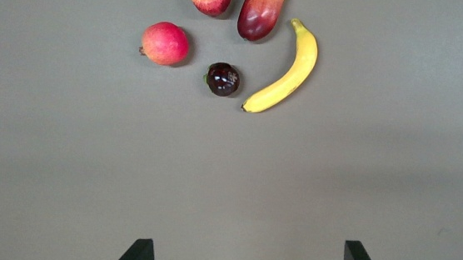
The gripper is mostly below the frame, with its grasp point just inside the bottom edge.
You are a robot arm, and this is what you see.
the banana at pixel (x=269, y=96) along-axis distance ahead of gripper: 43.0 centimetres
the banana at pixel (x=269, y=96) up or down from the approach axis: up
